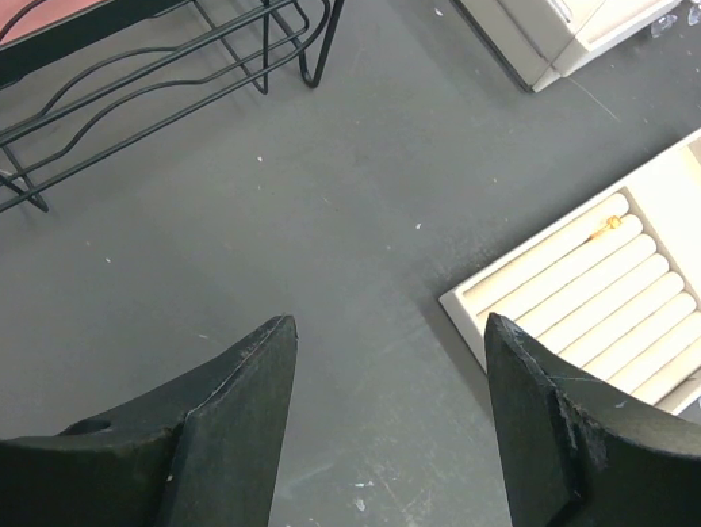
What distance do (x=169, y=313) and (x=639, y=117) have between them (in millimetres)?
348

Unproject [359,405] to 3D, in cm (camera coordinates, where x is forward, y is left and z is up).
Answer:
(30.4, -0.5, -8.2)

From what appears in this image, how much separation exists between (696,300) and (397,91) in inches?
9.44

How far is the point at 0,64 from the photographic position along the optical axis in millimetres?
171

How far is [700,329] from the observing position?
0.324 meters

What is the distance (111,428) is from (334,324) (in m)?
0.238

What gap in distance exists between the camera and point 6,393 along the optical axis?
0.283 m

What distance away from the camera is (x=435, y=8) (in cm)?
37.1

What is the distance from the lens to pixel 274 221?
0.322m

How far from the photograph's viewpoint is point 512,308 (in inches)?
12.47

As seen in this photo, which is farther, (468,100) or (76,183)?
(468,100)

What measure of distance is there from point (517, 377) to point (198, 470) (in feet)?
0.217

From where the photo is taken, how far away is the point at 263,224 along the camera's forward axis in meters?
0.321

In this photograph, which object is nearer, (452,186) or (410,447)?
(410,447)

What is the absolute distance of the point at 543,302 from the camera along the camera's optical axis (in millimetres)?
323

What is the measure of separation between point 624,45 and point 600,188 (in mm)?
122

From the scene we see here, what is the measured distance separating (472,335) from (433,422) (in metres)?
0.056

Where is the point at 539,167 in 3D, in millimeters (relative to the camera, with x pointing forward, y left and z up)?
(353, -129, 66)

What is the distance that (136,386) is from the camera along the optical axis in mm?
292

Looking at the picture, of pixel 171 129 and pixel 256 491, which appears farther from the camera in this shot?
pixel 171 129

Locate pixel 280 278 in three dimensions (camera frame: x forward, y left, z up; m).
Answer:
(0.315, 0.040, -0.009)

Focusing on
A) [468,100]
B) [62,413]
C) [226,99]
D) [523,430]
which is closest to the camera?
[523,430]

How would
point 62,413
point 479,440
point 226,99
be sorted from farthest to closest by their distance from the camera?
point 226,99 > point 479,440 > point 62,413
